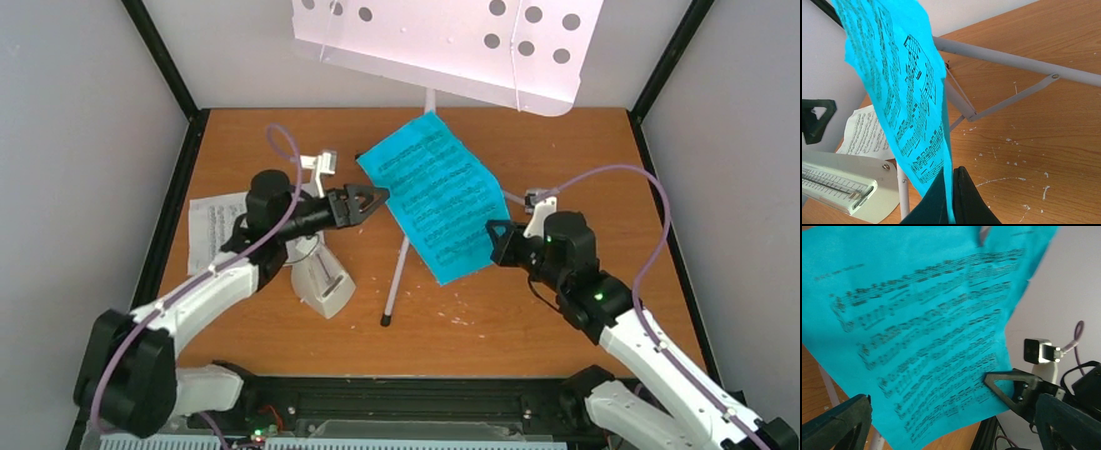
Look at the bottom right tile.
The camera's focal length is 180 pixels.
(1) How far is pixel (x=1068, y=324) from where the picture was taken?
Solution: 64.8 centimetres.
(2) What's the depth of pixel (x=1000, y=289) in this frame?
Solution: 19.4 centimetres.
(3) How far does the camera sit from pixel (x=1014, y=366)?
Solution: 72.9 centimetres.
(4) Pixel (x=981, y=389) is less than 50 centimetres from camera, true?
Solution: Yes.
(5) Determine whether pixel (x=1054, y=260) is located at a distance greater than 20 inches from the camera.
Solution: Yes.
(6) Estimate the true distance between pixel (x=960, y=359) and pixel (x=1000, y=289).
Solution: 9.9 centimetres.
